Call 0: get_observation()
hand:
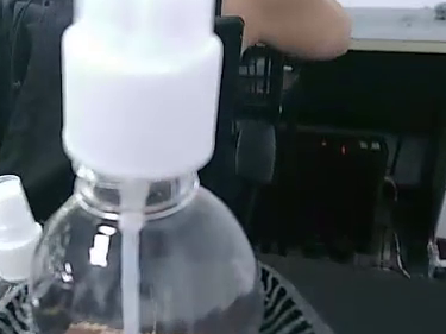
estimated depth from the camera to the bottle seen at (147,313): 97 mm
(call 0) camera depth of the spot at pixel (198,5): 84 mm
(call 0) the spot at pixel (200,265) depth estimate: 100 mm
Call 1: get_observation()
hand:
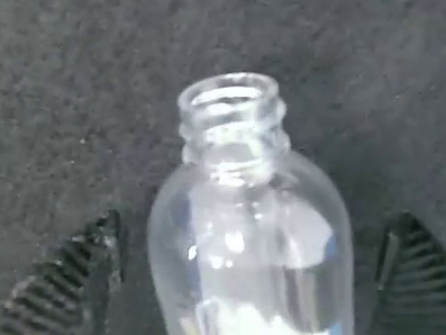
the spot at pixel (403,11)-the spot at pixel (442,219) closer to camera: the spot at pixel (403,11)
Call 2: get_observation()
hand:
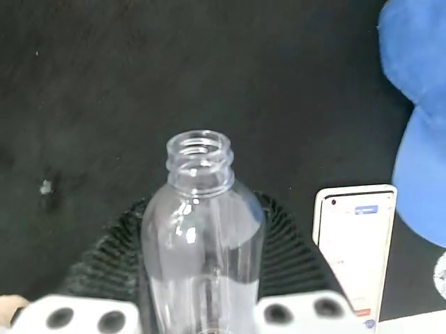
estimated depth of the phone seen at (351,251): 281 mm
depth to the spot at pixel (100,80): 207 mm
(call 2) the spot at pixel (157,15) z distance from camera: 206 mm
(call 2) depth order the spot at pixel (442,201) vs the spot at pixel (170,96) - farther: the spot at pixel (442,201)
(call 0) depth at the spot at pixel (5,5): 540 mm
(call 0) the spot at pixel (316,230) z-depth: 1629 mm
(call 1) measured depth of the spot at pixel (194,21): 107 mm
